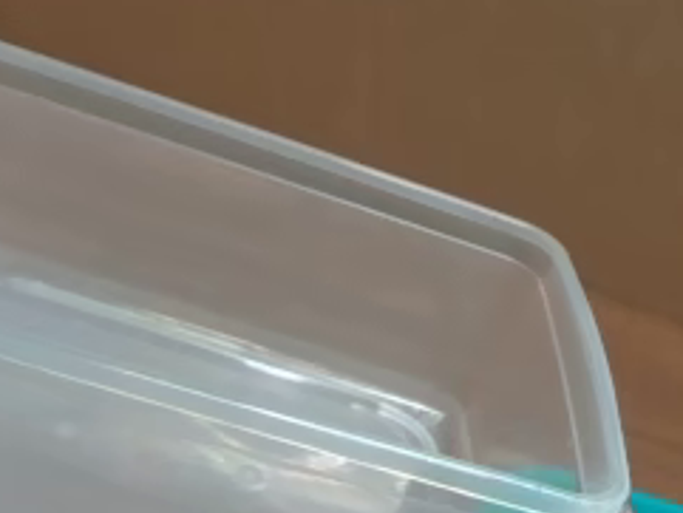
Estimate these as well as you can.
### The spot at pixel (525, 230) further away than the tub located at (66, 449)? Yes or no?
Yes.

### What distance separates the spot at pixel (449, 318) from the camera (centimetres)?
About 40.9 cm from the camera.

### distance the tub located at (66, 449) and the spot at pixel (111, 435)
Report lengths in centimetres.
Best guess: 1.2 cm.

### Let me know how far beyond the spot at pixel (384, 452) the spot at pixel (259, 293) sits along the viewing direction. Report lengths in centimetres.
Estimated 19.1 cm.

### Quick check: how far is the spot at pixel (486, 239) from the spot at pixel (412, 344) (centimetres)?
6.5 cm or so.

